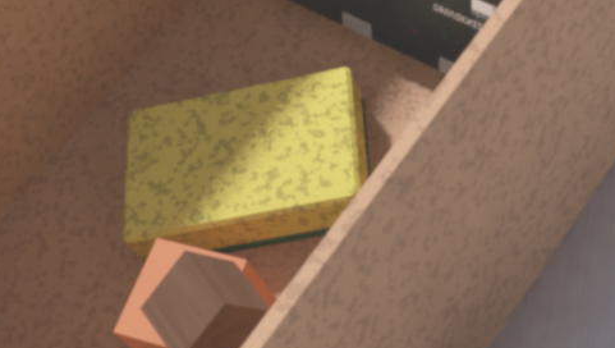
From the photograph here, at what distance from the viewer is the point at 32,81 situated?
571 millimetres

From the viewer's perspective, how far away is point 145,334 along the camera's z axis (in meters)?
0.48

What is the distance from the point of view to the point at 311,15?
1.985 feet

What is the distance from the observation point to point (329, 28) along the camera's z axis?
597 mm

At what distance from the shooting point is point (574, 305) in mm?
488

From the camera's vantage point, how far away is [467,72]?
35.7cm

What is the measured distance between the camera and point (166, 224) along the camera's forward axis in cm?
52.9
